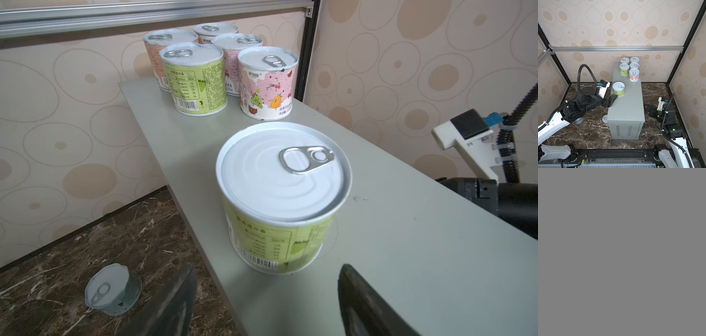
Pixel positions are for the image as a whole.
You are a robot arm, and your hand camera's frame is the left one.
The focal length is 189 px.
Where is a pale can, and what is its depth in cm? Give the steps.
Location: (112, 289)
Edges: (92, 276), (134, 304)
Apparent span = √((134 - 92)² + (304 - 276)²) = 50 px
Physical span ≈ 9.7 cm
Distance from the camera = focal length × physical span / apparent span = 189 × 9.7 / 50 = 36.7 cm
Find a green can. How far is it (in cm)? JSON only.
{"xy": [279, 203], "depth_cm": 9.1}
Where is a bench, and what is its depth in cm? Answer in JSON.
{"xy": [408, 262], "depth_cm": 13.2}
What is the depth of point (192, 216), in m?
0.152
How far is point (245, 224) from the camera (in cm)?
9.4
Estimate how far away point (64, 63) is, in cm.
35.7
